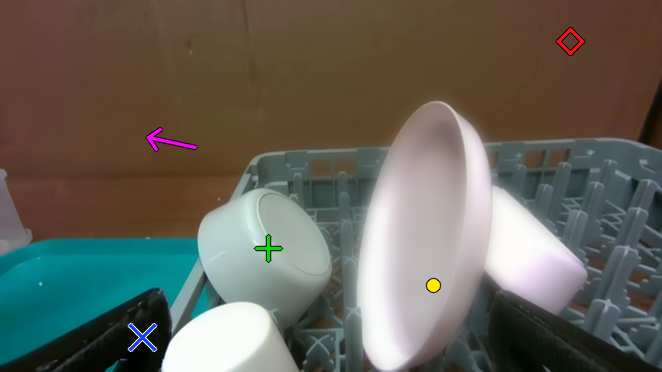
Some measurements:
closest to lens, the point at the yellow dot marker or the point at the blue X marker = the point at the blue X marker
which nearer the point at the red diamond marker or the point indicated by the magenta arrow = the point at the red diamond marker
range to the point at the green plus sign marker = 23.0 centimetres
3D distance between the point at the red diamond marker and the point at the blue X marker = 65.9 centimetres
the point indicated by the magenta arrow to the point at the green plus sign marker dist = 50.4 centimetres
